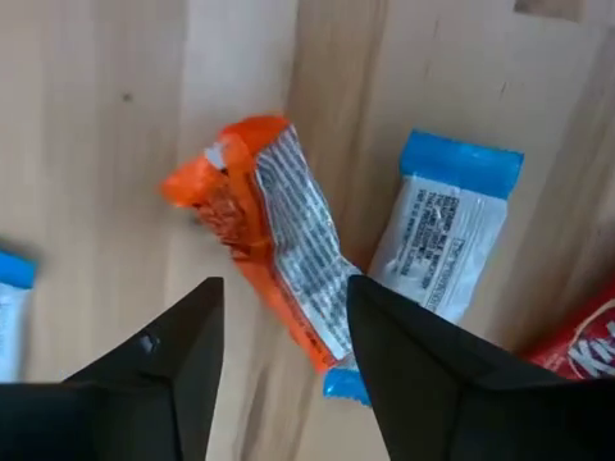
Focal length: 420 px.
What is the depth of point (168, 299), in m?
0.150
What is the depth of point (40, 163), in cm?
13.7
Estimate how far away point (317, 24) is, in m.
0.116
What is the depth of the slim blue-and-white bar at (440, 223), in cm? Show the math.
Actual size ~ 3.0 cm
Edges: (392, 209), (495, 241)
Size in the image = sqrt((495 - 392)**2 + (241 - 209)**2) = 108 px
Depth = focal length * actual size / size in the image = 420 * 3.0 / 108 = 11.7 cm
